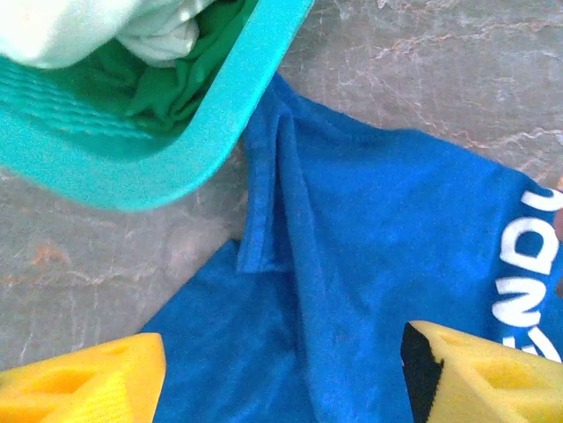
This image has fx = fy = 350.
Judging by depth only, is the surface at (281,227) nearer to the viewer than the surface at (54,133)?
No
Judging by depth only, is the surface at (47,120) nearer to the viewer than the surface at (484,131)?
Yes
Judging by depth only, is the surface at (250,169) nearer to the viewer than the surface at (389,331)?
Yes
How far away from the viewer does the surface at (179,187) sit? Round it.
4 inches
